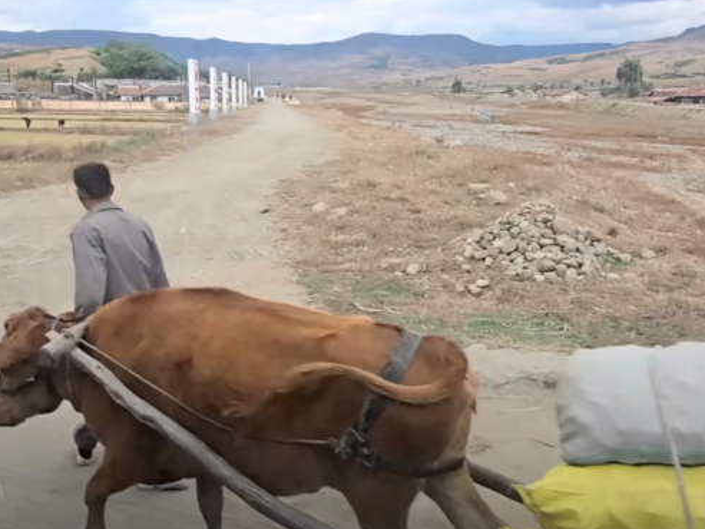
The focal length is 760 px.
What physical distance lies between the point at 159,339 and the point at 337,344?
31.4 inches

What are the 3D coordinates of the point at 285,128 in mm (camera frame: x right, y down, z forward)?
(-2477, -5055, 27923)

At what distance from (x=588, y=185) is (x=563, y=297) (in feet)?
18.9

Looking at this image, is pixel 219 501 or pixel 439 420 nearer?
pixel 439 420

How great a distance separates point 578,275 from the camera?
311 inches

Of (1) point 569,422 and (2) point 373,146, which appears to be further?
(2) point 373,146

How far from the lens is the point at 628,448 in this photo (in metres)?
2.34

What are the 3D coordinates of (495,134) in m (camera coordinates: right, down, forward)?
(3.90, -3.58, 20.73)

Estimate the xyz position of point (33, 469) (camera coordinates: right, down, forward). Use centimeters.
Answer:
(-180, 116, 431)

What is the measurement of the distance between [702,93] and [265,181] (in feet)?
24.6

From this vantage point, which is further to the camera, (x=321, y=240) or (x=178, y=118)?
(x=178, y=118)

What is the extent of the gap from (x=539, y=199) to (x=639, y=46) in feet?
29.1

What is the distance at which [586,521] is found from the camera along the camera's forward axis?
2.26 meters

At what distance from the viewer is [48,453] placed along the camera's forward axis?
14.8 feet

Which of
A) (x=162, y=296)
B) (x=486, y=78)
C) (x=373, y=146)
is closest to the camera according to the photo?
(x=162, y=296)

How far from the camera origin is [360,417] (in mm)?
2608

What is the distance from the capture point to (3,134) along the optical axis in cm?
1047

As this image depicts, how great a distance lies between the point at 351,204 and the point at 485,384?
646 centimetres

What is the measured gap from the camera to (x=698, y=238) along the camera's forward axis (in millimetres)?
9251

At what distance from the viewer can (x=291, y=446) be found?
9.27 ft

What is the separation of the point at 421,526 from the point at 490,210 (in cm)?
775

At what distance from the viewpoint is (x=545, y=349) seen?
6.21m

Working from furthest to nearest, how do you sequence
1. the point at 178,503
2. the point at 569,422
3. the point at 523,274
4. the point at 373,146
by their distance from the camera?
the point at 373,146
the point at 523,274
the point at 178,503
the point at 569,422
